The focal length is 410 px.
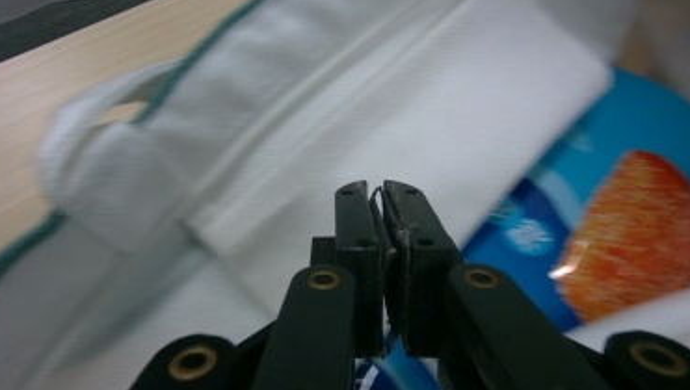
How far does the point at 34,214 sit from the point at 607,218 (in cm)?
29.4

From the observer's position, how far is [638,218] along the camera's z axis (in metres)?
0.160

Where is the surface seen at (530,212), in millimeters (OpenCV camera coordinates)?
(73, 7, 159)

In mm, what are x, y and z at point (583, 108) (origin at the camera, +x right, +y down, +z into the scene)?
(107, -39, 179)

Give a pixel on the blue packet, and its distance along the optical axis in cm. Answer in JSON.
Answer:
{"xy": [620, 194], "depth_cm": 16.2}

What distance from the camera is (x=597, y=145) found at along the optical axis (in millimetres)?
170

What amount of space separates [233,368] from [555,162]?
156 millimetres

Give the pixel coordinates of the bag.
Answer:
[341,82]

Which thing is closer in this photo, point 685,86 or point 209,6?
point 685,86

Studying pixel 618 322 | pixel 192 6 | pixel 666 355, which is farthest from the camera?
pixel 192 6

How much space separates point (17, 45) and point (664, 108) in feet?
5.418

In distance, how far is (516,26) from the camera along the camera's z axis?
194mm

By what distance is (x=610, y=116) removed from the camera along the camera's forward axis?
0.579 ft

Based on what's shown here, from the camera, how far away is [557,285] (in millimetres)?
151

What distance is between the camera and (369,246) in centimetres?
8.0

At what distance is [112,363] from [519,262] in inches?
7.05

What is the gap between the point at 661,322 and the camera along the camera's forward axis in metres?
0.148

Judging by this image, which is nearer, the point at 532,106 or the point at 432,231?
the point at 432,231

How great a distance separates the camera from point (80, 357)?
18.0 centimetres
